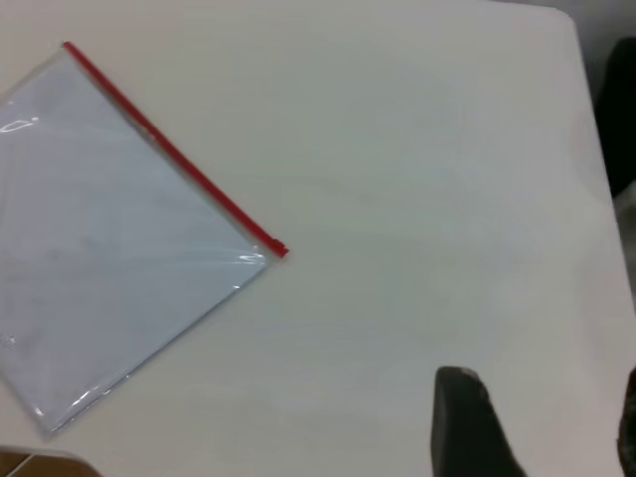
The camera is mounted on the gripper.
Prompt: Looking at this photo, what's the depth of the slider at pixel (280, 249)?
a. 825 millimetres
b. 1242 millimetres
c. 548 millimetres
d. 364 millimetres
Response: c

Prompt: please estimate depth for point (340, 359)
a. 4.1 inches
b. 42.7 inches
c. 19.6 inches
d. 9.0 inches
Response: c

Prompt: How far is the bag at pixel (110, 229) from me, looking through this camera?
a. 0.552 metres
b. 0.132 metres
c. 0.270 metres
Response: a

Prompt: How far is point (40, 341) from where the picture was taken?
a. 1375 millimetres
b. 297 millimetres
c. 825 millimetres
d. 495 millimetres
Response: d

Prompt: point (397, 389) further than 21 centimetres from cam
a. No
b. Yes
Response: b

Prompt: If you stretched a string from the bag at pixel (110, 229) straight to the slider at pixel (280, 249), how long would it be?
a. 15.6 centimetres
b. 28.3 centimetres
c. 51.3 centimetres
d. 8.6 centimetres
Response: a

